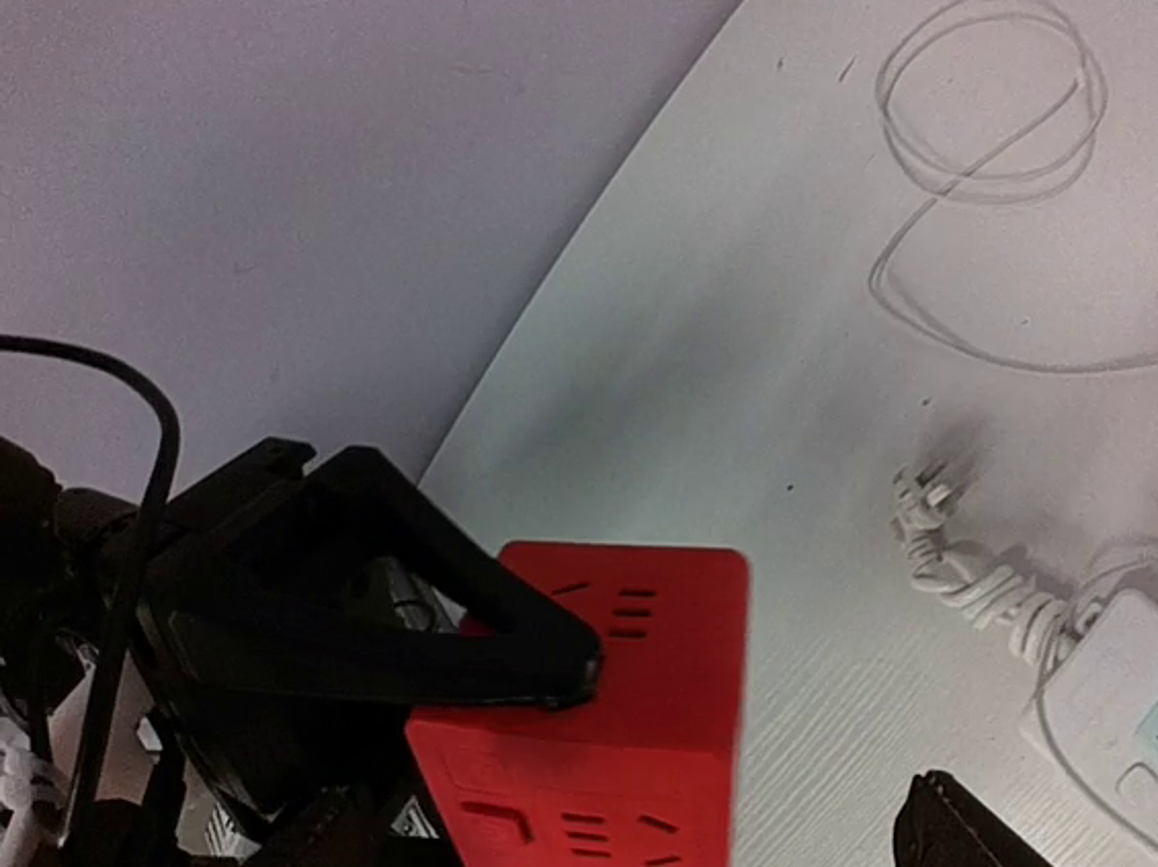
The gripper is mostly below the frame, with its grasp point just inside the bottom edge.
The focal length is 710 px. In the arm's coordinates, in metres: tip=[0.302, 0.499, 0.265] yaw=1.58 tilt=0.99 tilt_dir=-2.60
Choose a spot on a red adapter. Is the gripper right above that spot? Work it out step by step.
Red adapter: at (599, 802)
Where the gripper would land: (715, 811)
Offset right in the image ≈ -0.019 m
Offset up in the image ≈ 0.001 m
Image right, in the arm's axes = (cos(yaw), sin(yaw)) = (cos(1.58), sin(1.58)) = (-0.009, 1.000)
Image up, in the arm's axes = (-sin(yaw), cos(yaw)) = (-1.000, -0.009)
Move = offset right × image right + offset up × image up = -0.019 × (-0.009, 1.000) + 0.001 × (-1.000, -0.009) = (-0.001, -0.019) m
New position = tip + move = (0.302, 0.499) + (-0.001, -0.019) = (0.301, 0.480) m
Distance to move = √((-0.001)² + (-0.019)²) = 0.019 m
Lined up (within 0.02 m)? 0.019 < 0.02, so yes
